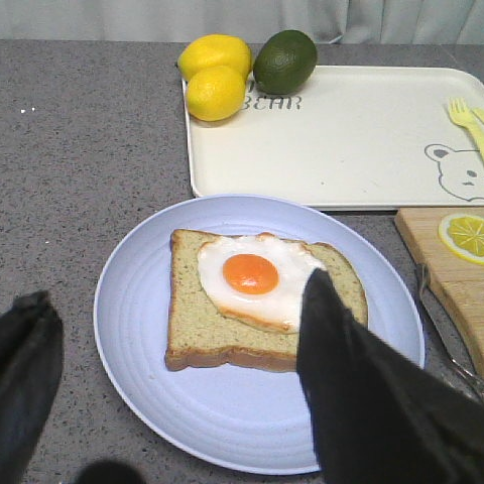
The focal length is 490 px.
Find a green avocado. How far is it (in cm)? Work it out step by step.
Location: (285, 61)
Opposite edges: (265, 44), (303, 82)
Apparent span = sqrt((303 - 265)^2 + (82 - 44)^2) = 54 px
Real span: about 6.2 cm
Depth = focal length * real span / apparent span = 490 * 6.2 / 54 = 56.3 cm
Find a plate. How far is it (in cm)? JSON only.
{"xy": [241, 418], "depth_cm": 31.7}
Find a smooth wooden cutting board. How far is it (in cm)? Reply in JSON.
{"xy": [474, 292], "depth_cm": 37.9}
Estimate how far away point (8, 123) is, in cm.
54.0
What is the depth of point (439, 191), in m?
0.486
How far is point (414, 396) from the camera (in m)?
0.074
